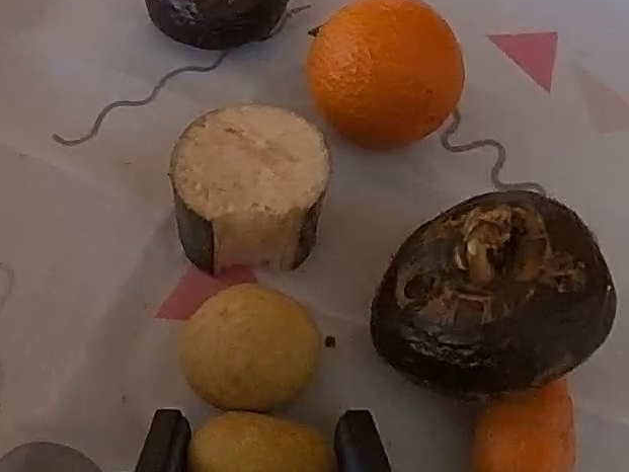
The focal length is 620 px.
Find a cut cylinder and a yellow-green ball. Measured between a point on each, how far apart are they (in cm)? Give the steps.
Cut cylinder: pixel (249, 171), depth ≈ 12.5 cm
Yellow-green ball: pixel (249, 349), depth ≈ 11.2 cm
Offset across the image ≈ 3.4 cm
Depth offset = 12.5 − 11.2 = 1.3 cm
Distance = √(offset across the image² + depth offset²) = √(3.4² + 1.3²) = 3.6 cm
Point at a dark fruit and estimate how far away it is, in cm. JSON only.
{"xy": [496, 294], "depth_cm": 10.4}
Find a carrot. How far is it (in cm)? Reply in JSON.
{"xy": [525, 450], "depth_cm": 10.6}
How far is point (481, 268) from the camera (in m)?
0.106
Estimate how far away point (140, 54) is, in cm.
17.0
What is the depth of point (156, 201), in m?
0.147
